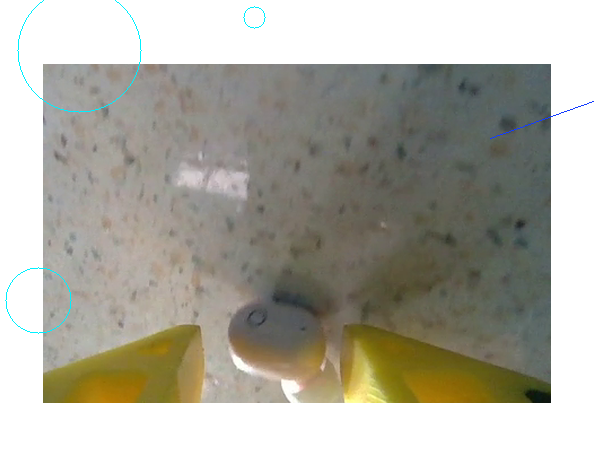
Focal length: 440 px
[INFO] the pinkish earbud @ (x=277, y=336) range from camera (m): 0.089
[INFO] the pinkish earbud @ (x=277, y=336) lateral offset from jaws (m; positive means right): +0.001
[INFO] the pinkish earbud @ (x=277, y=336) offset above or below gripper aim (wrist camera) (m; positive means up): +0.005
